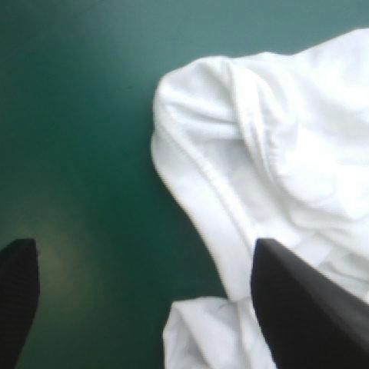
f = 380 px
Horizontally, the T-shirt at (300,138) is offset from the gripper to the right.
Ignoring sideways offset, the T-shirt at (300,138) is ahead of the fingertips along the gripper's pointing direction by 8 cm.
